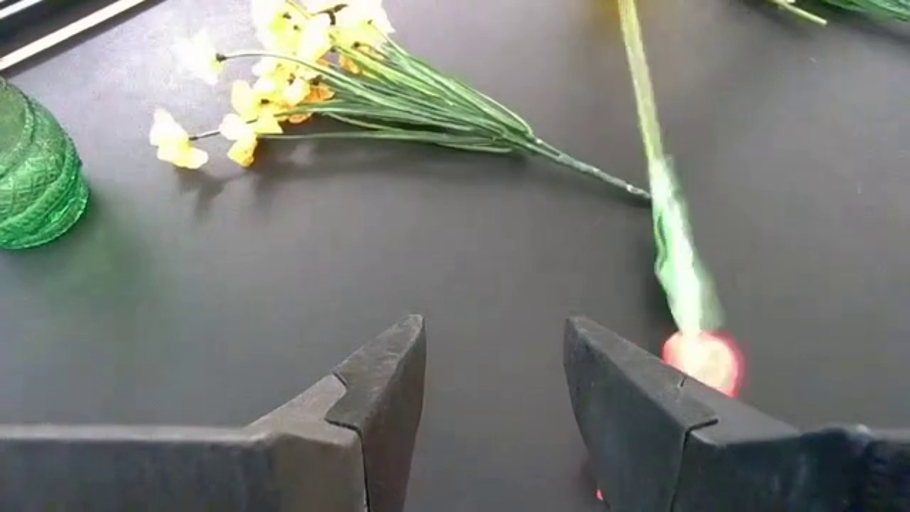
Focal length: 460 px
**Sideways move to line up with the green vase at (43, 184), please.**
left by 8 in

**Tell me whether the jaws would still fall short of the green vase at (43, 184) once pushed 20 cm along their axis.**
no

